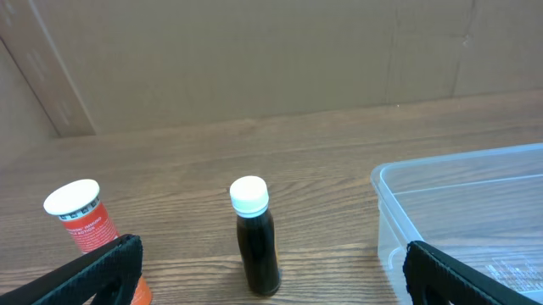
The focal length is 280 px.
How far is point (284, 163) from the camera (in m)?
0.447
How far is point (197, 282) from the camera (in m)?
0.274
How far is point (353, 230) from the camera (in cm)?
31.0
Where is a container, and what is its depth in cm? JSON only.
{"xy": [461, 199], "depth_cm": 27.3}
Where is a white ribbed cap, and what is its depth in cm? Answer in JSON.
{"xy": [249, 197], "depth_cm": 20.8}
